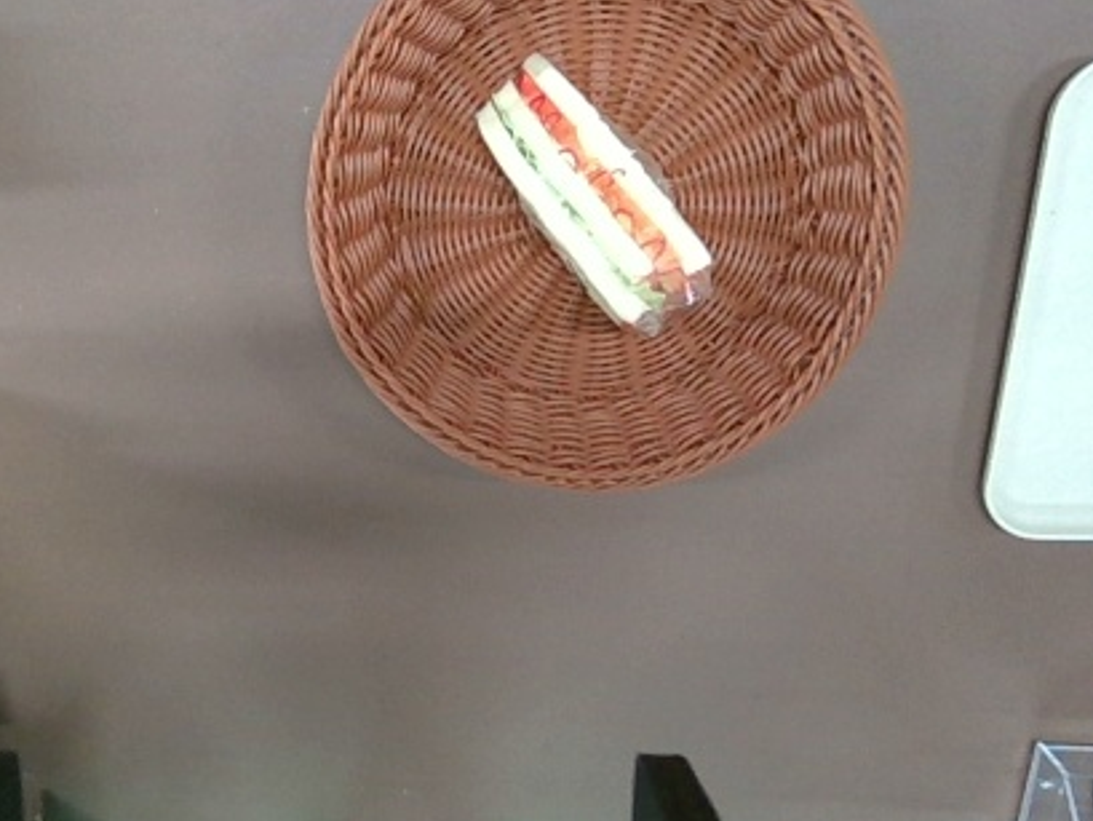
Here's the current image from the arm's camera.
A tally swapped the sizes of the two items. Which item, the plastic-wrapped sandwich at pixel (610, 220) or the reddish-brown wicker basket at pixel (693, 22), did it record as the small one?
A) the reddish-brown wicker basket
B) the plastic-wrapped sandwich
A
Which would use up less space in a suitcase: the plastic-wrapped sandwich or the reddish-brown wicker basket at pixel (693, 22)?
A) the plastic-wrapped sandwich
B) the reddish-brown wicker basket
A
